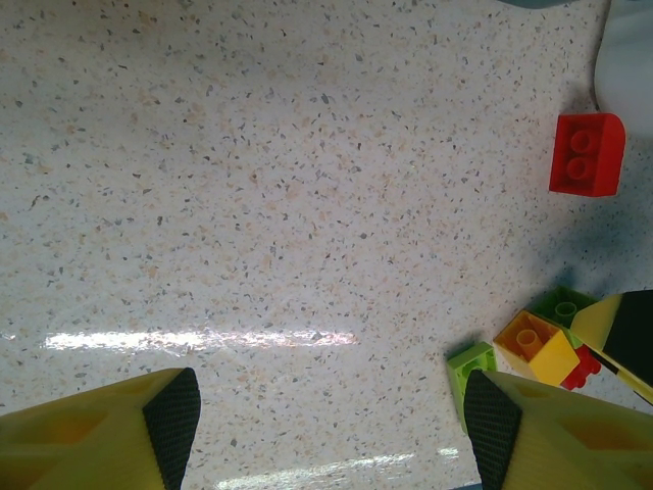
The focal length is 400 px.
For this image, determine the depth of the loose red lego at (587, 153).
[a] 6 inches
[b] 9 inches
b

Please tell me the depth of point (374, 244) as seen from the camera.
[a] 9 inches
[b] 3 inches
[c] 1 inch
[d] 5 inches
a

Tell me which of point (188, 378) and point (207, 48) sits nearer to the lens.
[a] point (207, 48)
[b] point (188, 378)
b

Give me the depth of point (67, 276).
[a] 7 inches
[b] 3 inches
a

